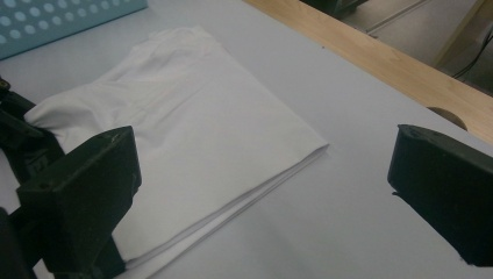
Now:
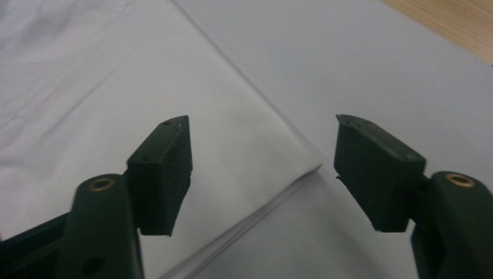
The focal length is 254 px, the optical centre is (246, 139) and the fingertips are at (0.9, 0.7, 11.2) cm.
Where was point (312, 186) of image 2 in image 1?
[323, 159]
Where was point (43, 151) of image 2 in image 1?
[157, 131]
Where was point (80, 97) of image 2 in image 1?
[179, 102]
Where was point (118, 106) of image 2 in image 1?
[202, 109]
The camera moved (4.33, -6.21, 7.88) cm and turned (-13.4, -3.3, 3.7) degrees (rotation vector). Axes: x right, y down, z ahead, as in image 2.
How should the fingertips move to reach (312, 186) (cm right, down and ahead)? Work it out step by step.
Match in image 1: (323, 159)
Lens distortion: small
With the camera's turn undone = (323, 159) rotated by (13.4, 3.3, -3.7) degrees = (340, 93)
Shift in y = 93 - 186 = -93 px
Pixels from centre = 93 - 139 = -46 px
Depth = (focal length * move down - pixels from centre * move ahead) / shift = (254 * (-6.21) - (-46) * 7.88) / (-93) = (-1577.34 - (-362.48)) / (-93) = -1214.86 / (-93) = 13.1 cm
Right of the camera = (x - centre x) * depth / focal length = (312 - 246) * 13.1 / 254 = 3.4 cm
Down from the camera = (y - centre y) * depth / focal length = (186 - 139) * 13.1 / 254 = 2.4 cm
Offset = (right, down, depth) - fingertips = (3.4, 2.4, 13.1) - (0.9, 0.7, 11.2) = (2.5, 1.7, 1.9) cm
Is that point where the fingertips would close? no
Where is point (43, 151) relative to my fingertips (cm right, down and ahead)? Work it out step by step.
Match in image 1: (157, 131)
Lens distortion: small
With the camera's turn undone = (157, 131) rotated by (13.4, 3.3, -3.7) degrees = (168, 76)
Shift in x = 168 - 43 = 125 px
Pixels from centre = 168 - 246 = -78 px
Depth = (focal length * move right - pixels from centre * move ahead) / shift = (254 * 4.33 - (-78) * 7.88) / 125 = (1099.82 - (-614.64)) / 125 = 1714.46 / 125 = 13.7 cm
Right of the camera = (x - centre x) * depth / focal length = (43 - 246) * 13.7 / 254 = -10.9 cm
Down from the camera = (y - centre y) * depth / focal length = (151 - 139) * 13.7 / 254 = 0.6 cm
Offset = (right, down, depth) - fingertips = (-10.9, 0.6, 13.7) - (0.9, 0.7, 11.2) = (-11.8, -0.1, 2.5) cm
Is that point where the fingertips would close? no
